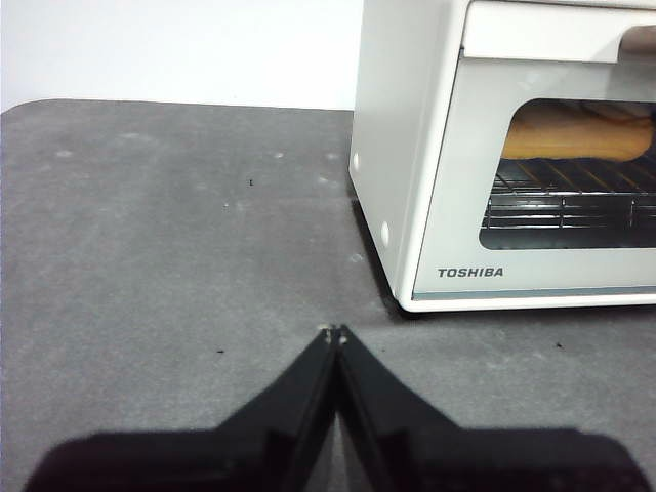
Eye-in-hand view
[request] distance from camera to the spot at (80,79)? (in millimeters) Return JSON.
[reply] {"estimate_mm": 677}
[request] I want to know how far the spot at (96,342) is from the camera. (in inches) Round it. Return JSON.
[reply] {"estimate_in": 11}
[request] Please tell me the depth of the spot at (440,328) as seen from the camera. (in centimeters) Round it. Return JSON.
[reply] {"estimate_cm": 32}
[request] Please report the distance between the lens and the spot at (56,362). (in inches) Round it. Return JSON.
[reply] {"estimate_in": 11}
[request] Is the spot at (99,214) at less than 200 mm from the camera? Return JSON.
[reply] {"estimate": false}
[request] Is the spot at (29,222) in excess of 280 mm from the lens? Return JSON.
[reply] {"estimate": true}
